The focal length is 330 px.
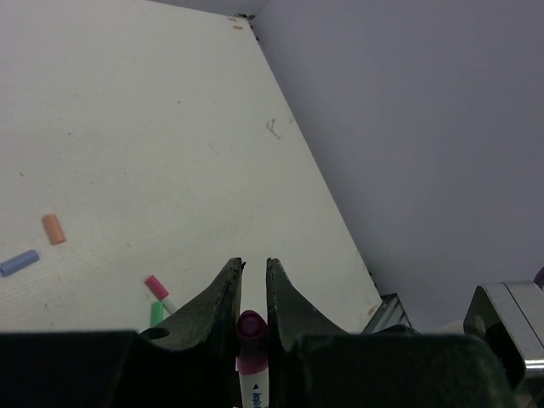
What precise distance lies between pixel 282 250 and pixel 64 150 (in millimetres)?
351

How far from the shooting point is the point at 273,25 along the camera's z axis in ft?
2.503

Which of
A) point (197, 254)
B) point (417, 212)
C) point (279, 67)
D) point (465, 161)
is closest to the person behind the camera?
point (197, 254)

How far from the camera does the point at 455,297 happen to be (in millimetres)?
689

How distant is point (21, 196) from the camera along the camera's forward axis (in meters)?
0.335

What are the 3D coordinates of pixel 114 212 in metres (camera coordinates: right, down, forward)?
(-0.196, 0.008, 0.396)

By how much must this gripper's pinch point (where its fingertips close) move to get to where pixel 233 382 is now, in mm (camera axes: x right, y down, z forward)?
(-6, 31, -45)

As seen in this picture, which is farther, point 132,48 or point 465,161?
point 465,161

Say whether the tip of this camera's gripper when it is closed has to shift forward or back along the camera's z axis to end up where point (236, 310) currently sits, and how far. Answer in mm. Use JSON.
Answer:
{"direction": "back", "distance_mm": 36}

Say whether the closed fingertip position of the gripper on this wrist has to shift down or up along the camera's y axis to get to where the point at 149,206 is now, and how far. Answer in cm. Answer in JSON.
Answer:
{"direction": "up", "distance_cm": 2.5}

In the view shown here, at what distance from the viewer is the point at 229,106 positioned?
1.971ft

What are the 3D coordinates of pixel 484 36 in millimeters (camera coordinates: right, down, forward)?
(343, -281, 544)

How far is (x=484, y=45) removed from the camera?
54.7cm

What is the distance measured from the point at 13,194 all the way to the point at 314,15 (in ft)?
2.100

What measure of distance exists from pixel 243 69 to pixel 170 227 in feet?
1.267

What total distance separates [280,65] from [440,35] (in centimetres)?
34.6

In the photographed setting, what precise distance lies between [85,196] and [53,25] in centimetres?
23.3

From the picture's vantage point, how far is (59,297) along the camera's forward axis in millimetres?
329

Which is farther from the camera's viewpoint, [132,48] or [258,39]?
[258,39]

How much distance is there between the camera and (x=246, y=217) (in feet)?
1.777

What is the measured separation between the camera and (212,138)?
54.5 centimetres

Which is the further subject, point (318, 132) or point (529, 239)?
point (318, 132)

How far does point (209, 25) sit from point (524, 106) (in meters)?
0.576

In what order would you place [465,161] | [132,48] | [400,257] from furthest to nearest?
[400,257]
[465,161]
[132,48]

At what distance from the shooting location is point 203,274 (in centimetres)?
45.2

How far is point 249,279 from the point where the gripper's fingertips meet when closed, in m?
0.367

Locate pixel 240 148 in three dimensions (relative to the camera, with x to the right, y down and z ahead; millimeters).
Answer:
(-65, -102, 584)
